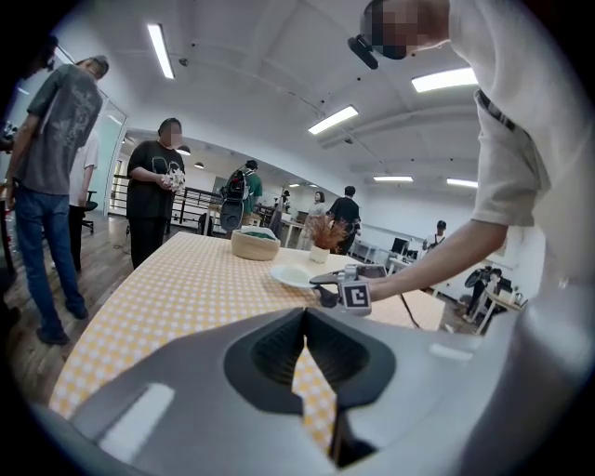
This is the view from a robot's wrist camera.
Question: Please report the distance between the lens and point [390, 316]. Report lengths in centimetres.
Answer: 34.4cm

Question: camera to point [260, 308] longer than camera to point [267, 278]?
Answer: No

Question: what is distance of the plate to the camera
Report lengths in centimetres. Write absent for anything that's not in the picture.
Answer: 41.4cm

